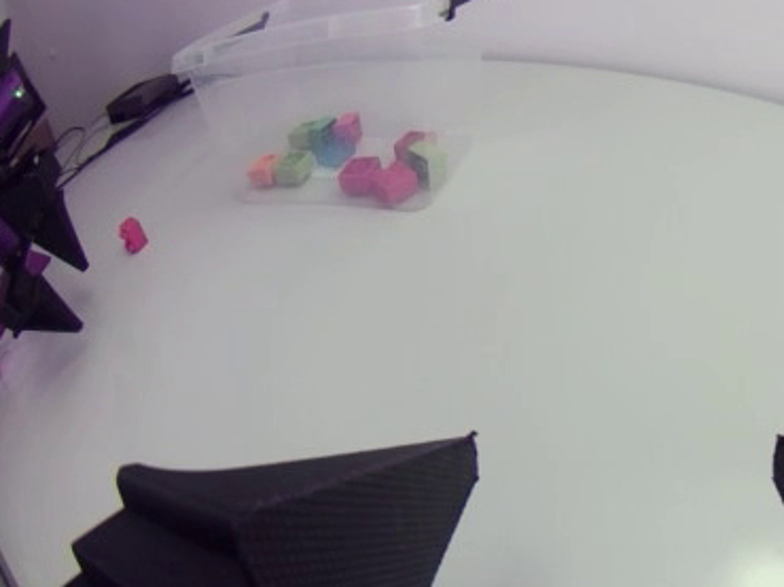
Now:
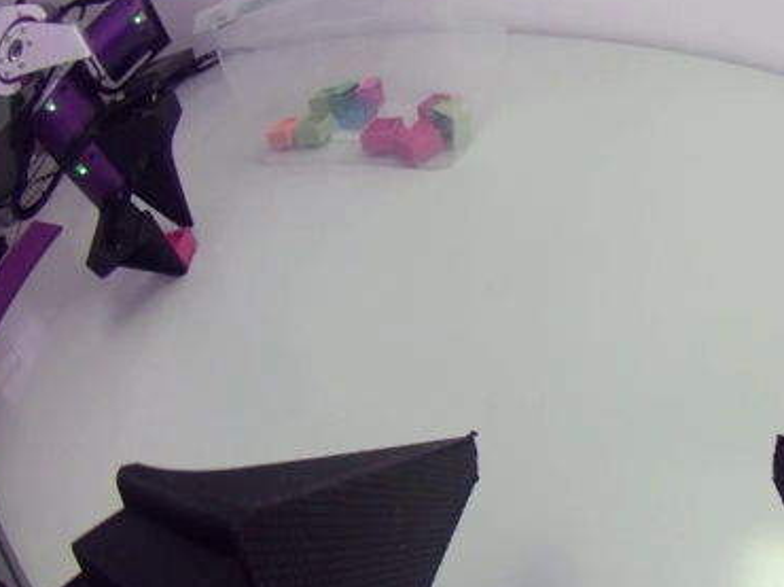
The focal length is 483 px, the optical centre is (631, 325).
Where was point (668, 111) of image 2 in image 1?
[645, 140]
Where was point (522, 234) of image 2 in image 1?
[499, 274]
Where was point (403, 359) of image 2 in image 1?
[385, 403]
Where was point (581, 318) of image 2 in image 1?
[557, 360]
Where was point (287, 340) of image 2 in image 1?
[272, 383]
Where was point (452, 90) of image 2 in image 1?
[427, 126]
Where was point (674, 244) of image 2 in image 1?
[649, 281]
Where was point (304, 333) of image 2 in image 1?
[288, 376]
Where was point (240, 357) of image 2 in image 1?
[228, 399]
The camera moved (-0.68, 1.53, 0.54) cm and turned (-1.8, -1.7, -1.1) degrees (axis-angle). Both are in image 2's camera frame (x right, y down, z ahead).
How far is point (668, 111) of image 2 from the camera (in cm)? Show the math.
Same point in image 1: (645, 140)
Lens distortion: too large to triangulate
Estimated depth ≈ 47.9 cm
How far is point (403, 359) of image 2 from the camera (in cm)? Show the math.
Same point in image 1: (385, 403)
Lens distortion: too large to triangulate
Estimated depth ≈ 24.8 cm
